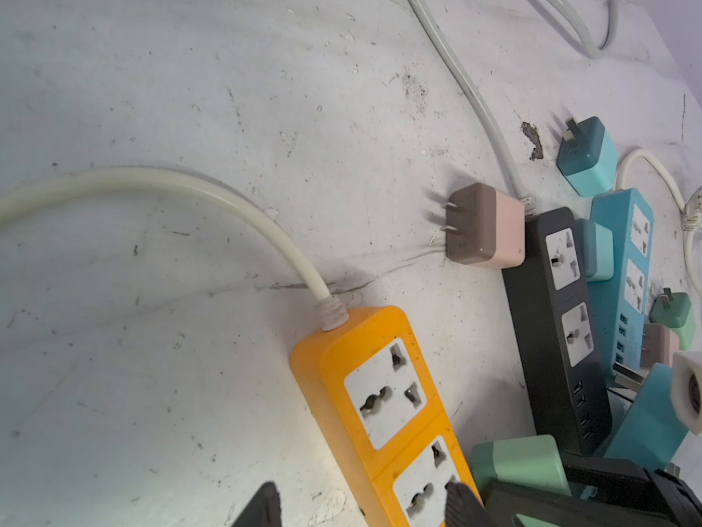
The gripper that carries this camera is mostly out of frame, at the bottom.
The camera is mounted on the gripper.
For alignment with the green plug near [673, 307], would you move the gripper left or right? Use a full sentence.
With the gripper as reference, the green plug near [673, 307] sits to the right.
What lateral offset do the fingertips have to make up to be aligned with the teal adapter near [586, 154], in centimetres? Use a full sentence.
The left/right displacement of the teal adapter near [586, 154] relative to the tool tip is 17.4 centimetres to the right.
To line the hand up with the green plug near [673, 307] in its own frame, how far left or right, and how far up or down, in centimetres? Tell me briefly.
You'd move 32.5 centimetres to the right and 8.1 centimetres down.
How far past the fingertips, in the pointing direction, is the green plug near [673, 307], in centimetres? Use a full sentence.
Along where the gripper points, the separation between its tips and the green plug near [673, 307] is 26.3 centimetres.
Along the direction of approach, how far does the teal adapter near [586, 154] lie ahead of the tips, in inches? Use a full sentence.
The approach-axis offset between the TCP and the teal adapter near [586, 154] is 9.1 inches.
